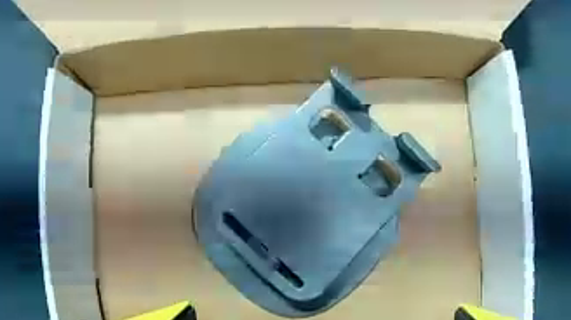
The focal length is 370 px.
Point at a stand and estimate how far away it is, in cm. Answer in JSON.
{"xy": [298, 214], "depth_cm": 13.6}
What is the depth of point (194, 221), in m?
0.139
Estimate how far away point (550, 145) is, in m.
0.179
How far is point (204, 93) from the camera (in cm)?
15.9
